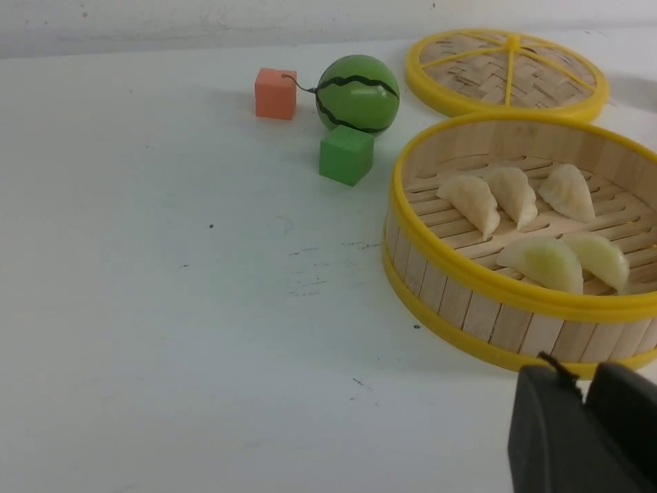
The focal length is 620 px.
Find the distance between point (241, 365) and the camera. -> About 372 millimeters.
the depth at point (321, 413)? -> That's 350 millimeters.
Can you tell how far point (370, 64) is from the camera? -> About 554 millimeters.
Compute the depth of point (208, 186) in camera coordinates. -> 515 millimeters from the camera.
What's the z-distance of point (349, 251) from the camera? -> Point (349, 251) sits about 459 millimeters away.
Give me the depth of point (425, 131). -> 480 millimeters, roughly.
